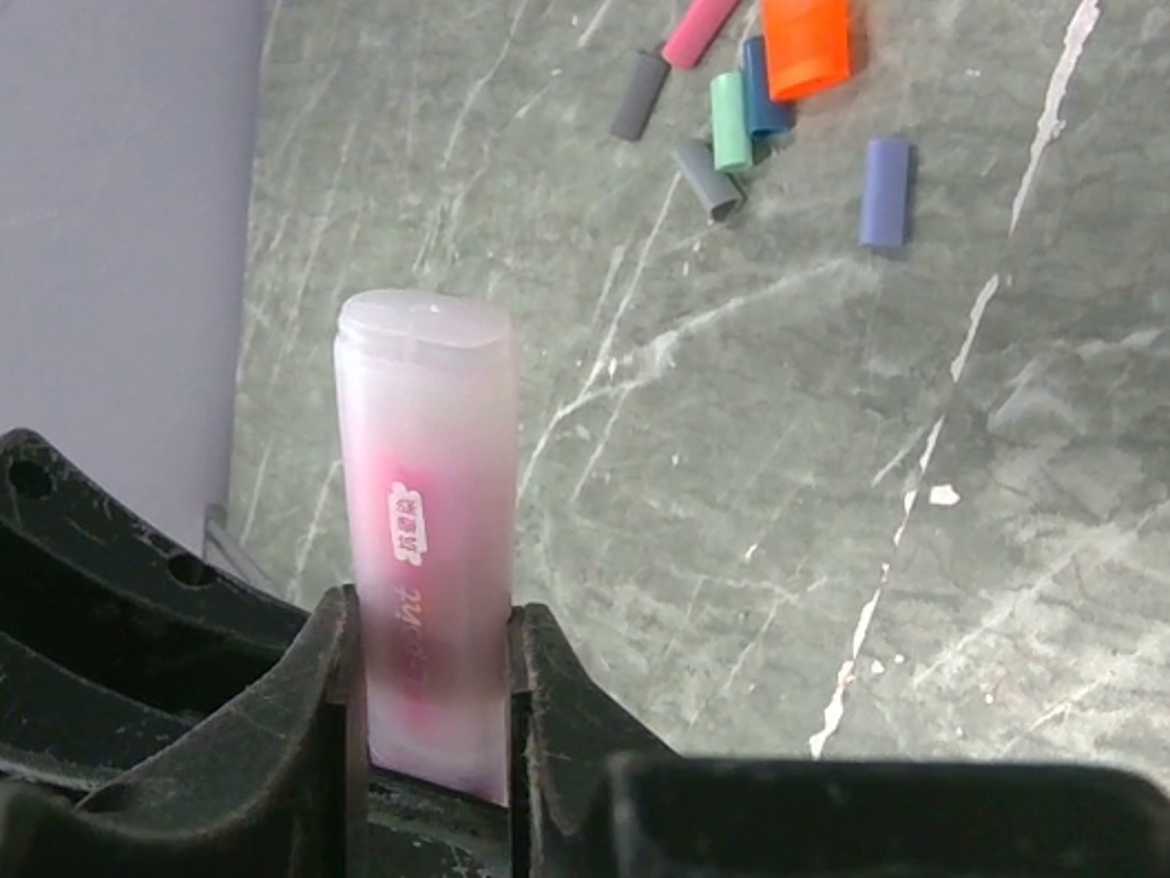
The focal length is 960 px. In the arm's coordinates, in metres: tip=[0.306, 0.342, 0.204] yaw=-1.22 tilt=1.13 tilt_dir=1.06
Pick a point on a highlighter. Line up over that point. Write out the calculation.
Highlighter: pixel (425, 366)
Going straight down, the gripper lands at: (1042, 527)
Gap right in the image ≈ 0.020 m (as if seen from straight overhead; perspective puts the point's pixel left of the landing spot)
Gap up in the image ≈ 0.038 m
Image right, in the arm's axes = (cos(yaw), sin(yaw)) = (cos(-1.22), sin(-1.22)) = (0.344, -0.939)
Image up, in the arm's axes = (-sin(yaw), cos(yaw)) = (0.939, 0.344)
Move = gap right * image right + gap up * image up = 0.020 * (0.344, -0.939) + 0.038 * (0.939, 0.344) = (0.043, -0.006) m
Goal = tip + move = (0.306, 0.342) + (0.043, -0.006) = (0.349, 0.336) m
Distance to move = sqrt(0.043^2 + (-0.006)^2) = 0.043 m
Lined up before the move (within 0.02 m)? 0.043 >= 0.02, so no
